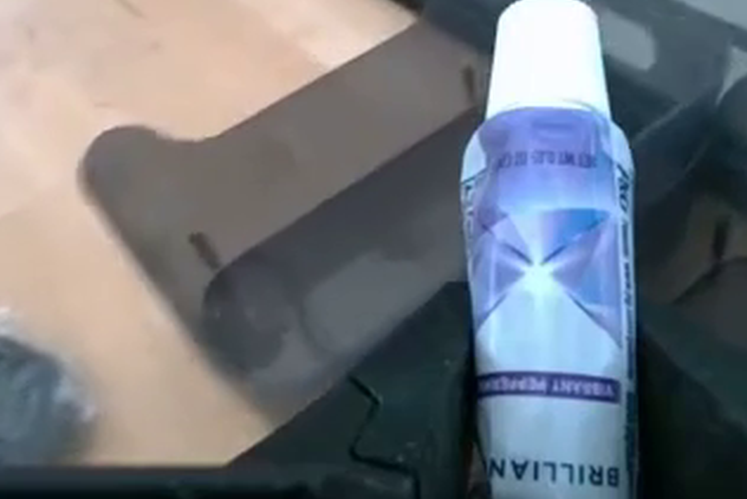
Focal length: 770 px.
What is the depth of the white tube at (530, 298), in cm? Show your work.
Real span ≈ 1.9 cm
Opposite edges: (472, 299), (635, 297)
Span in the image = √((635 − 472)² + (299 − 297)²) = 163 px
Distance = focal length × real span ÷ span in the image = 770 × 1.9 ÷ 163 = 9.0 cm
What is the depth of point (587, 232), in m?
0.086
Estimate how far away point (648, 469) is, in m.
0.085
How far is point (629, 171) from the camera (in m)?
0.096
